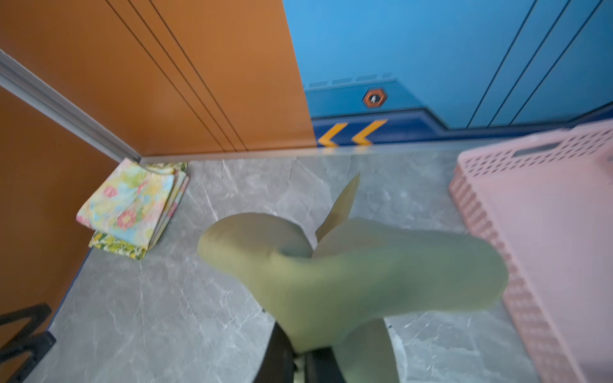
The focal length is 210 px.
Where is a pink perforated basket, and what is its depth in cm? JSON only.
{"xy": [531, 188], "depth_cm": 37.6}
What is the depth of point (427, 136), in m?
0.489
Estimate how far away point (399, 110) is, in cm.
44.7
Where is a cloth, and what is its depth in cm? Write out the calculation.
Location: (122, 209)
Opposite edges: (111, 234), (139, 165)
Size in the image = sqrt((139 - 111)**2 + (234 - 165)**2) = 74 px
Actual size ~ 18.4 cm
Distance from the camera = focal length * actual size / size in the image = 210 * 18.4 / 74 = 52.2 cm
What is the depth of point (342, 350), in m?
0.086
